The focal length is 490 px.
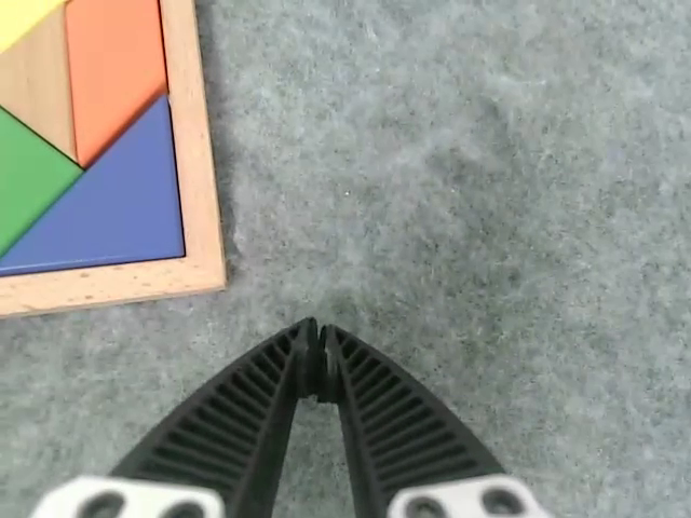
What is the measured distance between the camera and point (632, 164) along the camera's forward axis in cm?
18.6

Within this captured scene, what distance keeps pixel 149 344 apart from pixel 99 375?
15 millimetres

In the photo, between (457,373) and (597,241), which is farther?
(597,241)

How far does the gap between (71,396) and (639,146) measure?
8.28 inches

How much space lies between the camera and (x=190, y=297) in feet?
0.47

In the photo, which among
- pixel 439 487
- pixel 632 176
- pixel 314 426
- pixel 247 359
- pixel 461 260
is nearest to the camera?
pixel 439 487

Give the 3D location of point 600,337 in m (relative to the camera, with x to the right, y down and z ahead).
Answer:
(0.085, 0.027, 0.169)

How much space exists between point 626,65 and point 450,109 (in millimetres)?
81

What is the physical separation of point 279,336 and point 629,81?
0.17m

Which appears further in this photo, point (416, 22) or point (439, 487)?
point (416, 22)

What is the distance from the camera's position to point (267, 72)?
0.16 m

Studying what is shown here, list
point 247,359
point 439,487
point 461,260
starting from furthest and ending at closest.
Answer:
point 461,260 → point 247,359 → point 439,487

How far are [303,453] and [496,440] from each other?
0.199 feet

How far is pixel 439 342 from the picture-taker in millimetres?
156

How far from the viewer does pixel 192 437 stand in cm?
8.3

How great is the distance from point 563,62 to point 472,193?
0.07m

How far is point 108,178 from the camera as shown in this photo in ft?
0.44

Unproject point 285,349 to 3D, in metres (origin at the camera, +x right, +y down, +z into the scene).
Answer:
(-0.017, 0.021, 0.116)

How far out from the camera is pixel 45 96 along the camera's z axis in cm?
13.5

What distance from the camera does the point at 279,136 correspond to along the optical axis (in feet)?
0.52

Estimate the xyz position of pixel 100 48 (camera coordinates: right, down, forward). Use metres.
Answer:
(-0.073, -0.061, 0.140)

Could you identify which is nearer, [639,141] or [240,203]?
[240,203]

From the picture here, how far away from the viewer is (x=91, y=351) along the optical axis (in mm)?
135
